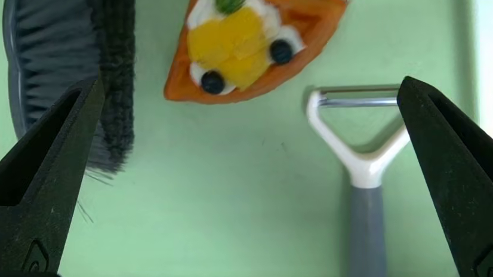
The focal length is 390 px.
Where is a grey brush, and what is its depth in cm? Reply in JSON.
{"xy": [70, 0], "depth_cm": 20.9}
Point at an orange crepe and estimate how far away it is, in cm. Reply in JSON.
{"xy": [311, 10], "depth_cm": 19.5}
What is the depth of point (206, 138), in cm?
26.5
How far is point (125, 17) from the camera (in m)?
0.247
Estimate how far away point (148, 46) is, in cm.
26.1
